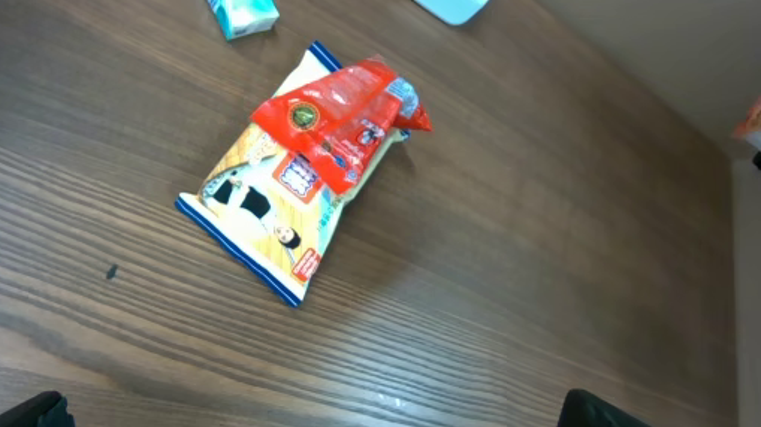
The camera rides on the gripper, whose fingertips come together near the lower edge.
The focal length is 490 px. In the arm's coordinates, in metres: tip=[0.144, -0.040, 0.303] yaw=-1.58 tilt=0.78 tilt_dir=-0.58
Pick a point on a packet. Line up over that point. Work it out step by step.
Packet: at (263, 205)
Going straight down, the gripper lands at: (120, 353)
Error right in the image ≈ 0.101 m
Error up in the image ≈ 0.124 m
Image right, in the arm's axes = (cos(yaw), sin(yaw)) = (cos(-1.58), sin(-1.58)) = (-0.009, -1.000)
Image up, in the arm's axes = (-sin(yaw), cos(yaw)) = (1.000, -0.009)
Move = error right · image right + error up · image up = 0.101 · (-0.009, -1.000) + 0.124 · (1.000, -0.009) = (0.123, -0.102) m
New position = tip + move = (0.144, -0.040) + (0.123, -0.102) = (0.267, -0.142) m
Length of the move = √(0.123² + (-0.102)²) = 0.160 m
Lined up before the move (within 0.02 m)? 0.160 ≥ 0.02, so no
